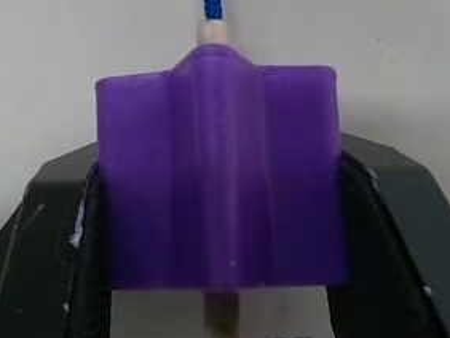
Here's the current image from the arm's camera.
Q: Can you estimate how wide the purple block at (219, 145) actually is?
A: 3.1 cm
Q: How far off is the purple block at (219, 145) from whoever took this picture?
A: 7.5 cm
